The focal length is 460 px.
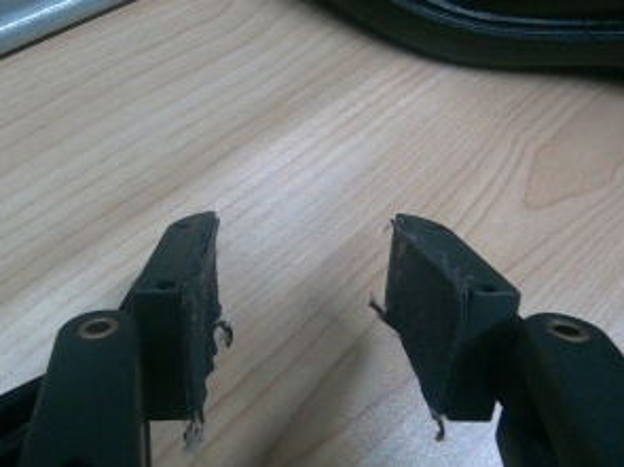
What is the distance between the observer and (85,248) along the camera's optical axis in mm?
117

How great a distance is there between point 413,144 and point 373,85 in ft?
0.094

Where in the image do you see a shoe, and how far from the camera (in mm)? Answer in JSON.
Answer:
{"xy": [531, 32], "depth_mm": 163}

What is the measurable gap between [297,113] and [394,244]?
0.074 meters

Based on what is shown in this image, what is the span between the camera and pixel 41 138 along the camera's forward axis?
0.132m

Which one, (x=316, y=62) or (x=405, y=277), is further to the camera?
(x=316, y=62)

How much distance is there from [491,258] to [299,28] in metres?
0.110

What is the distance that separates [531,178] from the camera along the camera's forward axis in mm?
154

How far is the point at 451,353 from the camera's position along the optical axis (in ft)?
0.253

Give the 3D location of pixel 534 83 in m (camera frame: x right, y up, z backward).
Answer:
(0.081, 0.056, -0.179)

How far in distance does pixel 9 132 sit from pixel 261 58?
0.088 meters

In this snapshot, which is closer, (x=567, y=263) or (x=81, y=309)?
(x=81, y=309)

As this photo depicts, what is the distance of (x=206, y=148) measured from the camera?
140mm

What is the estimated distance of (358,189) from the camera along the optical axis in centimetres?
14.1

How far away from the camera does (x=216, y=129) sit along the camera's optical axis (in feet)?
0.474

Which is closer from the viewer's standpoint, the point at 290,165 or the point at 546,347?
the point at 546,347

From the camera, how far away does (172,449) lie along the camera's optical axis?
0.097 metres

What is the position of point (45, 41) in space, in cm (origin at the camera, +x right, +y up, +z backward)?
(-9.5, 6.9, -15.3)
